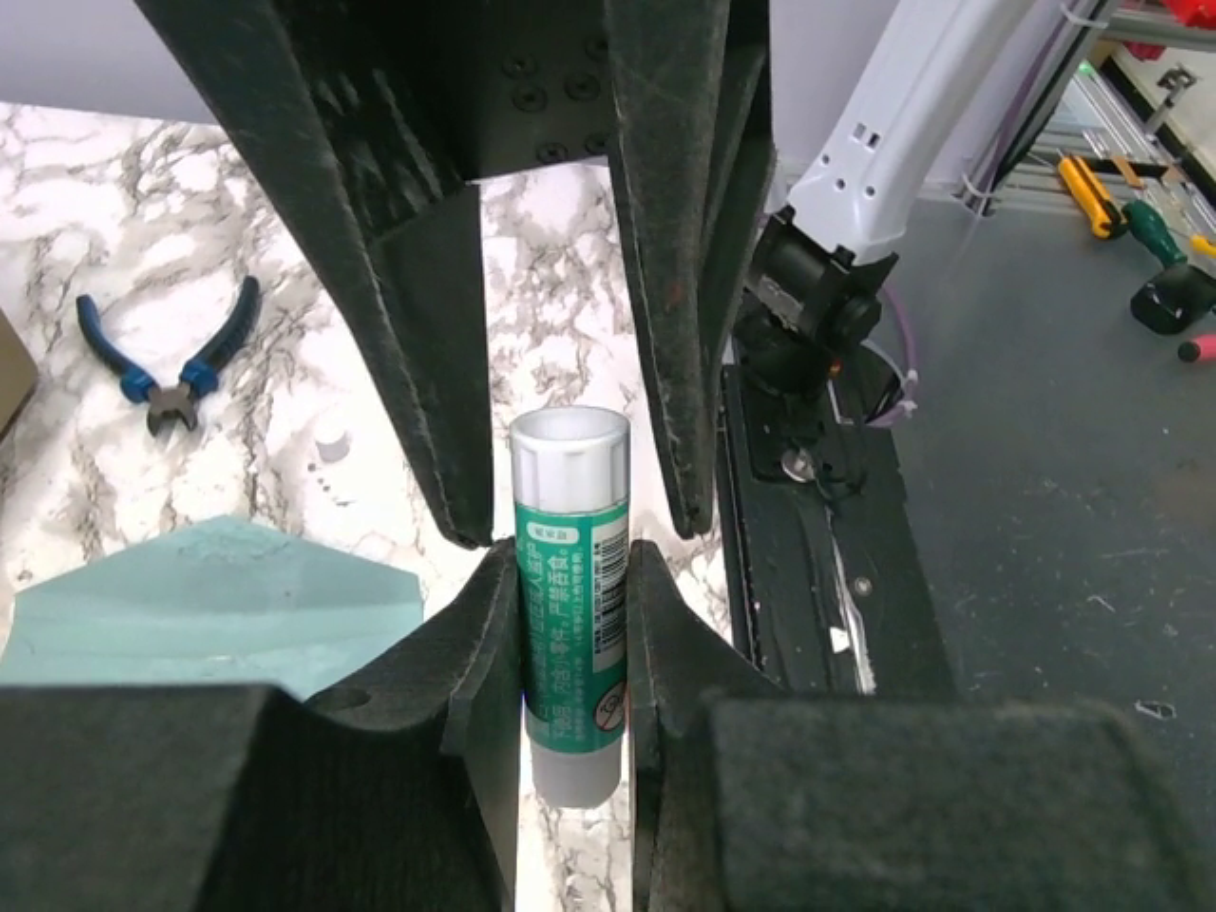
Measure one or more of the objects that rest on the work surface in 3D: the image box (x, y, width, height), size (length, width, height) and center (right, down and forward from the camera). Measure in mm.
1. blue pliers: [76, 277, 184, 158]; [112, 105, 23]; [-282, -65, 516] mm

